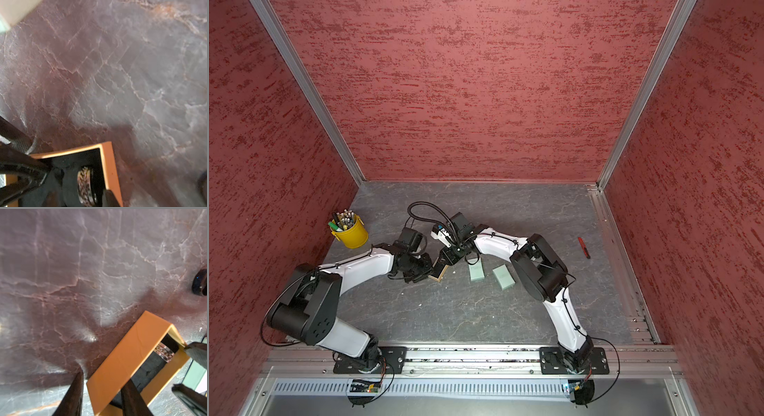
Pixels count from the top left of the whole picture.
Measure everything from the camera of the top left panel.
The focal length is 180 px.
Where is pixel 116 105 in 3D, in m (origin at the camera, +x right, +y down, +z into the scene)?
(0.008, 0.001, 0.131)

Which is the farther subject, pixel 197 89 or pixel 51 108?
pixel 51 108

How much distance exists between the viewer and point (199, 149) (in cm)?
11.5

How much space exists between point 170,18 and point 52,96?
10.1cm

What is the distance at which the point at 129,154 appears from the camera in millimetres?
125

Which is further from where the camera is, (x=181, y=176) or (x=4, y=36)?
(x=4, y=36)

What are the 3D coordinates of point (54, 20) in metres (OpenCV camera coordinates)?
(-0.045, -0.069, 0.153)

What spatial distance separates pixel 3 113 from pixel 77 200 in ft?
0.34

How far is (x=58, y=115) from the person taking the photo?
0.14 meters

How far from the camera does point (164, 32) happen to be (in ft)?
0.42

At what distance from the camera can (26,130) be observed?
0.492 ft

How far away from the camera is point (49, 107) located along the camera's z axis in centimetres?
14.6

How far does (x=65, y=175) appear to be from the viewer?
0.12 m

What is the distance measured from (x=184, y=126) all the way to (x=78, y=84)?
77 millimetres

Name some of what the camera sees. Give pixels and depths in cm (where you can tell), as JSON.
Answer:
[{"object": "open tan box", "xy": [112, 166], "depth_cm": 11.5}, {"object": "patterned ring", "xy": [85, 185]}]

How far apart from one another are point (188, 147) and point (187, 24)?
72 mm

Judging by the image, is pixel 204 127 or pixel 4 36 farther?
pixel 4 36

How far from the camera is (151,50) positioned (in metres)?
0.13
